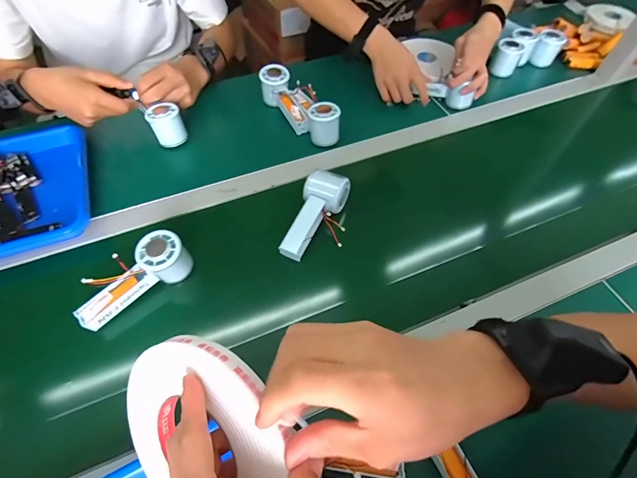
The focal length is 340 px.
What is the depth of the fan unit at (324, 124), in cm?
62.4
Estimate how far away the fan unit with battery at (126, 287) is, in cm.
45.4
